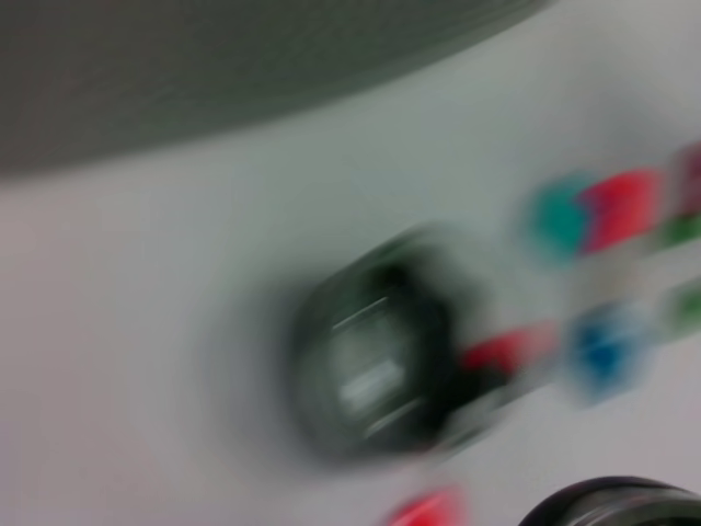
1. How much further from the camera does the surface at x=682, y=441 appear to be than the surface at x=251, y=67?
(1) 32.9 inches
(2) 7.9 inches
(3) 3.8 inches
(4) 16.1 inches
(3) 3.8 inches
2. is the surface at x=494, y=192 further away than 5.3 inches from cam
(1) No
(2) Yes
(2) Yes
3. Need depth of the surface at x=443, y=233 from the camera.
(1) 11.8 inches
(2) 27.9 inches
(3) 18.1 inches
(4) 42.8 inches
(1) 11.8 inches
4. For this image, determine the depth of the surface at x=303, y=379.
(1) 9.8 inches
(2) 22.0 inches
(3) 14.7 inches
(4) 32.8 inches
(1) 9.8 inches
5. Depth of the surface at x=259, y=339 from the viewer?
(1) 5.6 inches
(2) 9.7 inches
(2) 9.7 inches
